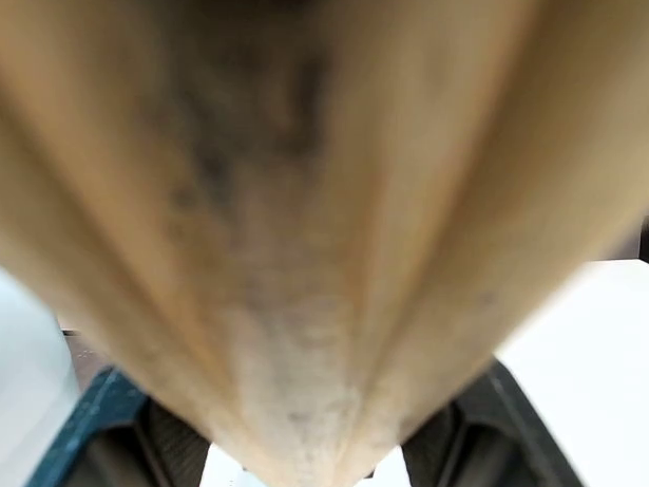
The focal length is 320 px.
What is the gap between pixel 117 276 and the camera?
5.9 centimetres

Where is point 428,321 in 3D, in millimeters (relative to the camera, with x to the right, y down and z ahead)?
(18, 13, 55)

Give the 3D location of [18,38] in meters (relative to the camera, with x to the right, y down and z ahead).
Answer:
(-0.054, -0.037, 0.055)

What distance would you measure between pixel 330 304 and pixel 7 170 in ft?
0.221

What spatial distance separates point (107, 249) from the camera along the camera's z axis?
0.059 meters

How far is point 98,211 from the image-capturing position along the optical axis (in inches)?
2.30

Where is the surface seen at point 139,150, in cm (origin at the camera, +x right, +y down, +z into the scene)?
(-3.3, -1.6, 5.7)

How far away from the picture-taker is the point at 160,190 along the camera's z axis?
0.057 m

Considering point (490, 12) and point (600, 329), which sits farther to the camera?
point (600, 329)

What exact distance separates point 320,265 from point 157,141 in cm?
3.6

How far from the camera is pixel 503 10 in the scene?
0.053 metres

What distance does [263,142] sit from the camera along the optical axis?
0.175ft

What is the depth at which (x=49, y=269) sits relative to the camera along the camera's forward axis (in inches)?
2.56

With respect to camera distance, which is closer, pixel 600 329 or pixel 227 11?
pixel 227 11

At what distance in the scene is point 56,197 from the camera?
0.196 ft

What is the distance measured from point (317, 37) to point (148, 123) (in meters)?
0.032

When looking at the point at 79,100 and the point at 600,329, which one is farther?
the point at 600,329

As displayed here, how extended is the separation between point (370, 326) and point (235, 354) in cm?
2.4

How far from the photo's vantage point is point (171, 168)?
0.056 metres

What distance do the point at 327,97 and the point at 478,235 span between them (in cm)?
3.4
